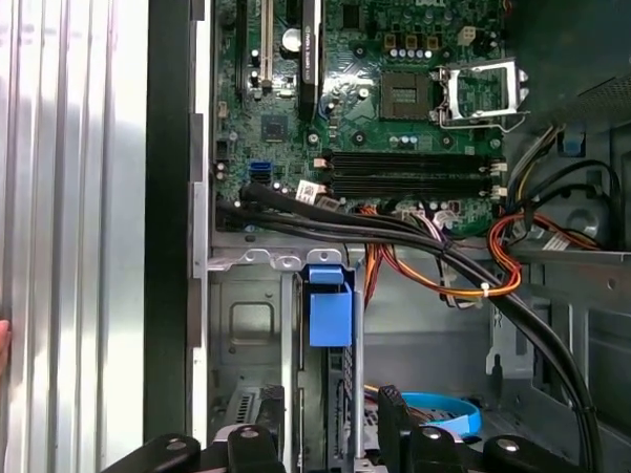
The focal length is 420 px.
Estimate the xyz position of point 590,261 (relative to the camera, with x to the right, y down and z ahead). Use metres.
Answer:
(0.169, 0.015, 0.254)

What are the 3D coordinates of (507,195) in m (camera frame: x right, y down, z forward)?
(0.162, -0.035, 0.351)

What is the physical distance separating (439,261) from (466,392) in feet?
0.48

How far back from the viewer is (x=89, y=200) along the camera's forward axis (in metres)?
0.35

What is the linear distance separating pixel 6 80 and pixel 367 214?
0.33 m

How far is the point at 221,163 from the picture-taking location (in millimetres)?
329

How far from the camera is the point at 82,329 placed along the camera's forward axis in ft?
1.14

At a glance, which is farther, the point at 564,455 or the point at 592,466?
the point at 564,455

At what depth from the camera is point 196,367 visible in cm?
19.0

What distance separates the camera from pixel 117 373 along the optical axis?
347mm

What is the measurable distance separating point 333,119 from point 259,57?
0.08 meters

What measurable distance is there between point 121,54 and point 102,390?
288mm

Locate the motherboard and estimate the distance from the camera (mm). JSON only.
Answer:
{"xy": [394, 116], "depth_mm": 349}

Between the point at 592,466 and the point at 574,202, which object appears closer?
the point at 592,466

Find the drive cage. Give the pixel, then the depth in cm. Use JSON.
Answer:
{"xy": [245, 326], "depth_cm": 35.4}

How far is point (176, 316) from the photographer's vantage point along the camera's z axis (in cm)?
18.3

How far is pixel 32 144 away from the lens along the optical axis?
1.132 ft

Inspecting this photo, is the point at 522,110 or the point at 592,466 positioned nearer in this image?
the point at 592,466

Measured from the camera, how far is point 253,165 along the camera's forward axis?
1.105ft

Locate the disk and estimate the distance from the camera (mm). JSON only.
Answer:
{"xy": [330, 317], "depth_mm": 205}
